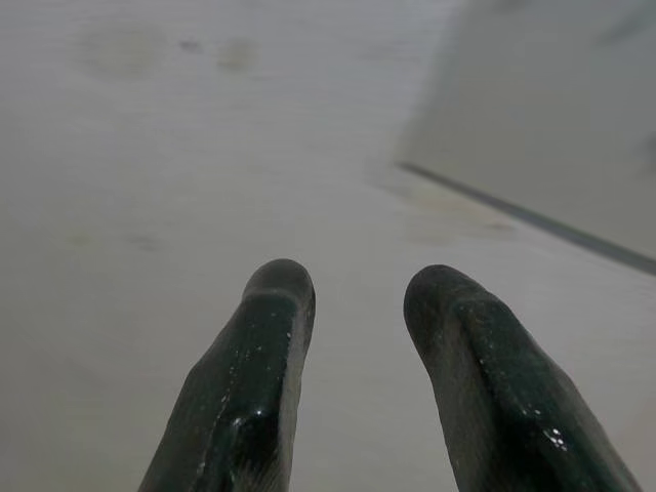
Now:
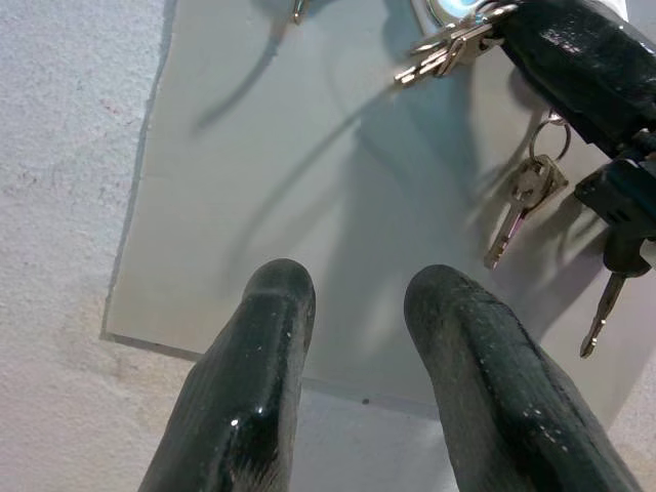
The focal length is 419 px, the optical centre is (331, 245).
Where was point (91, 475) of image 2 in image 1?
[365, 262]
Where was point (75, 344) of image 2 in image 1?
[378, 164]
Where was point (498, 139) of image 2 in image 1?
out of view
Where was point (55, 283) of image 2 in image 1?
[376, 118]
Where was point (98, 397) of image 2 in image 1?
[383, 205]
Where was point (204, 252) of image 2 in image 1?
[481, 102]
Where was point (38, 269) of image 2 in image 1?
[368, 107]
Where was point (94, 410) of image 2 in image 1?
[378, 214]
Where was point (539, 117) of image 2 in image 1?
out of view
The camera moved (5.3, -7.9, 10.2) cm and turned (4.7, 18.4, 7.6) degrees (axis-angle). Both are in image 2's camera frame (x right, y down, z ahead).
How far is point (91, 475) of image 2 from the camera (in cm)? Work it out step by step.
In image 1: (365, 262)
Lens distortion: small
Without the rotation = (365, 262) rotated by (-4.7, -18.4, -7.6) degrees = (233, 302)
Shift in y = 302 - 475 = -173 px
Pixels from centre = 302 - 245 = 57 px
Depth = (focal length * move down - pixels from centre * move ahead) / shift = (419 * (-7.9) - 57 * 10.2) / (-173) = (-3310.1 - 581.4) / (-173) = -3891.5 / (-173) = 22.5 cm
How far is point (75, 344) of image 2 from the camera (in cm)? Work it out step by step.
In image 1: (378, 164)
Lens distortion: small
Without the rotation = (378, 164) rotated by (-4.7, -18.4, -7.6) degrees = (233, 202)
Shift in x = 233 - 75 = 158 px
Pixels from centre = 233 - 331 = -98 px
Depth = (focal length * move right - pixels from centre * move ahead) / shift = (419 * 5.3 - (-98) * 10.2) / 158 = (2220.7 - (-999.6)) / 158 = 3220.3 / 158 = 20.4 cm
